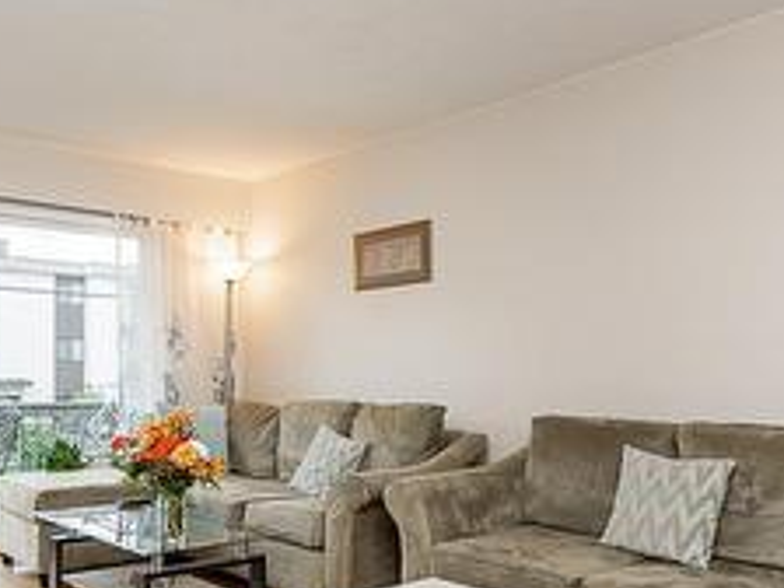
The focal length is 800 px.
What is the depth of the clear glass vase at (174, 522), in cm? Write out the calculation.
Opposite edges: (172, 493), (174, 546)
Physical size ~ 21.6 cm
Size in pixels = sqrt((174 - 172)**2 + (546 - 493)**2) = 53 px
Depth = focal length * physical size / size in pixels = 800 * 21.6 / 53 = 326.0 cm
